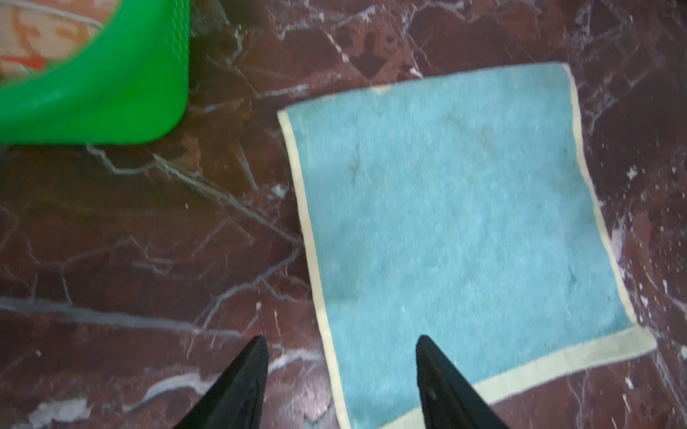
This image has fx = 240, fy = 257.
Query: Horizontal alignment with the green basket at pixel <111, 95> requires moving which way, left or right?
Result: Left
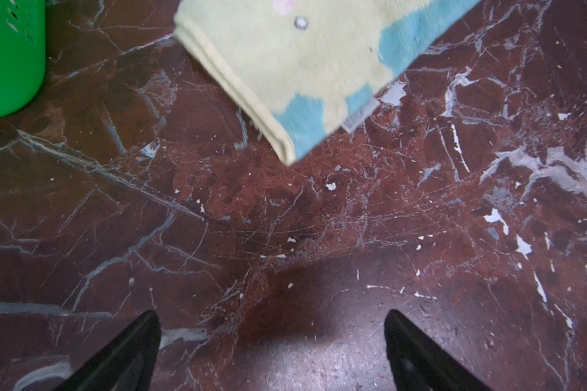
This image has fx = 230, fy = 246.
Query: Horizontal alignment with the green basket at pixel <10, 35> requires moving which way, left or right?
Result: Left
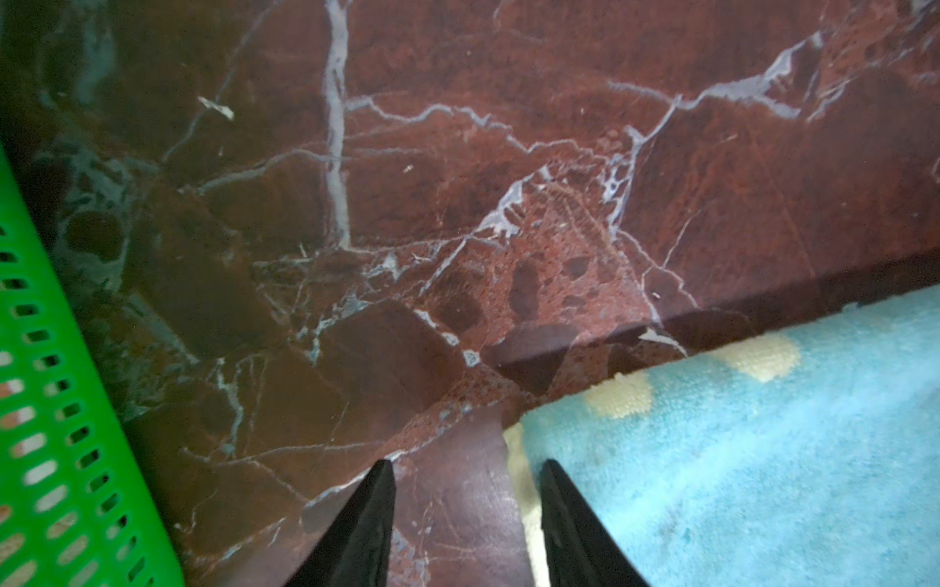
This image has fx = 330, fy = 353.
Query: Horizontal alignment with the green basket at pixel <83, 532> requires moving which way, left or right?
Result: Left
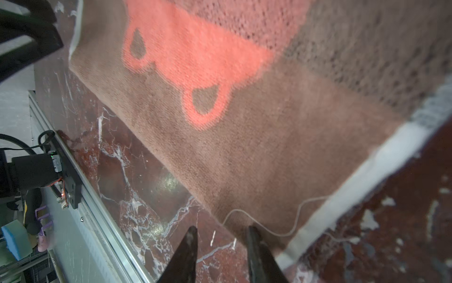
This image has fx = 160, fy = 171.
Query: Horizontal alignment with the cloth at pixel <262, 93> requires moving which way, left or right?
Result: Right
